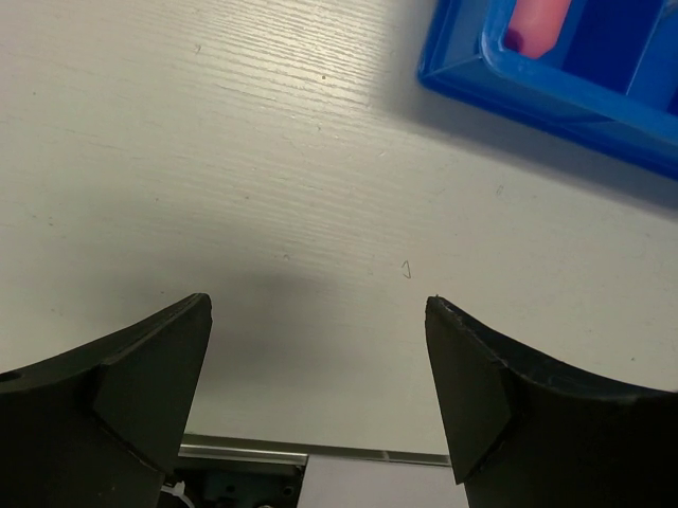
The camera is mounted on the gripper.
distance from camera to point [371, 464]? approx. 31 cm
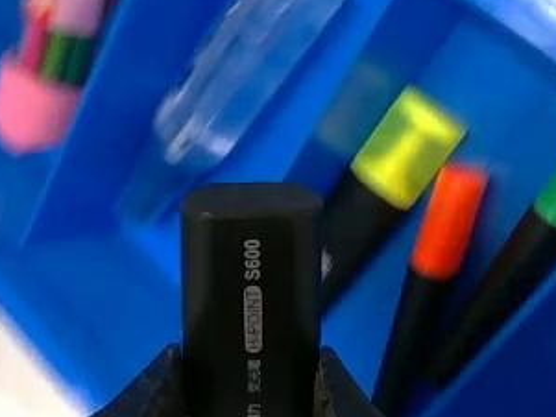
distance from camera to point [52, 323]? approx. 27 cm
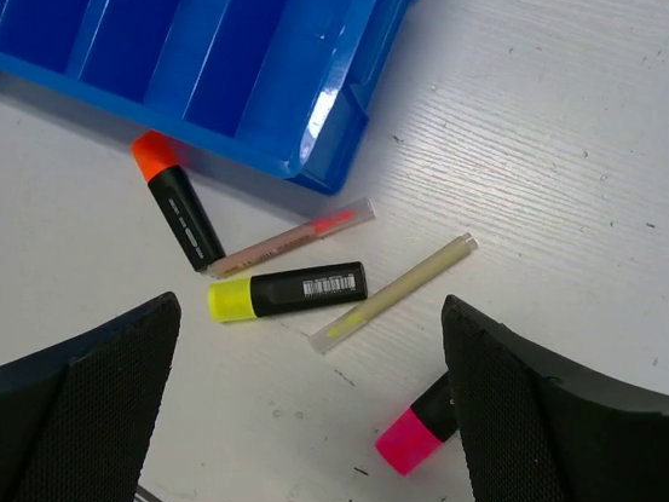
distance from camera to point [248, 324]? approx. 32 cm
